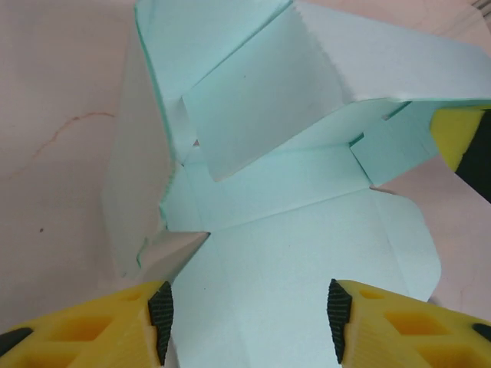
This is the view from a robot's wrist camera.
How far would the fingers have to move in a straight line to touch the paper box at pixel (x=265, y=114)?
5.6 centimeters
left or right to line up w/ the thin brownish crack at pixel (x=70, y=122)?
Left
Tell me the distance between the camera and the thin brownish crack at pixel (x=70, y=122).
14.1 centimeters
